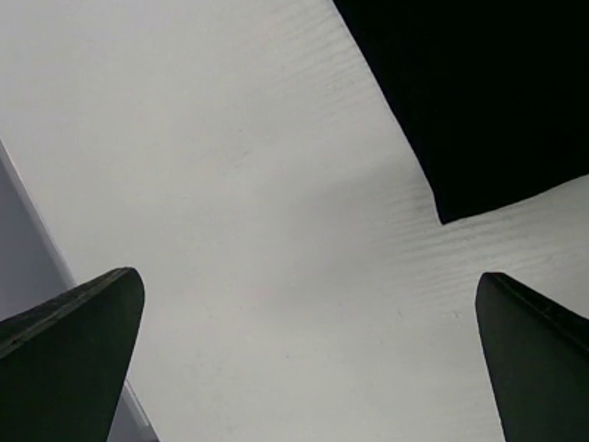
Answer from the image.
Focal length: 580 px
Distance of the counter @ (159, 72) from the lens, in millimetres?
It's 262mm away.

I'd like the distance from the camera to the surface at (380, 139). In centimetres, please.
About 22.7cm.

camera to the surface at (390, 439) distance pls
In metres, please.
Looks like 0.275m.

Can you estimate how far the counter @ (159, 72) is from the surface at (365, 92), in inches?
Just about 3.8in.

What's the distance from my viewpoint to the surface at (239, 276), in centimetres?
Roughly 28.1cm.

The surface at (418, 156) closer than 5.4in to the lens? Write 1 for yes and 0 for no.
0

